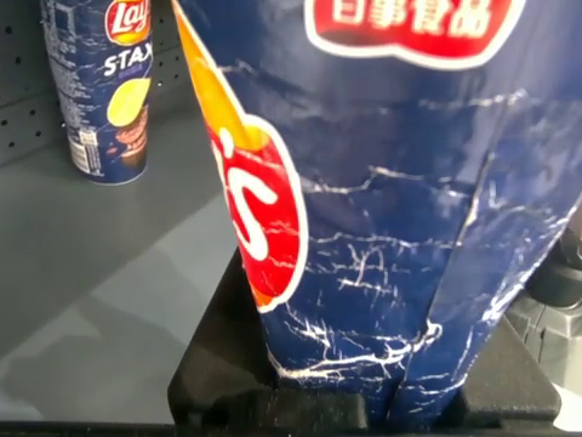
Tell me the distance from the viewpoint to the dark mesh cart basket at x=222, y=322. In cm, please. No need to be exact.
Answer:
No dark mesh cart basket in this image.
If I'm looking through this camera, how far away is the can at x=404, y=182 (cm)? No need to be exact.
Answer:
Roughly 4 centimetres.
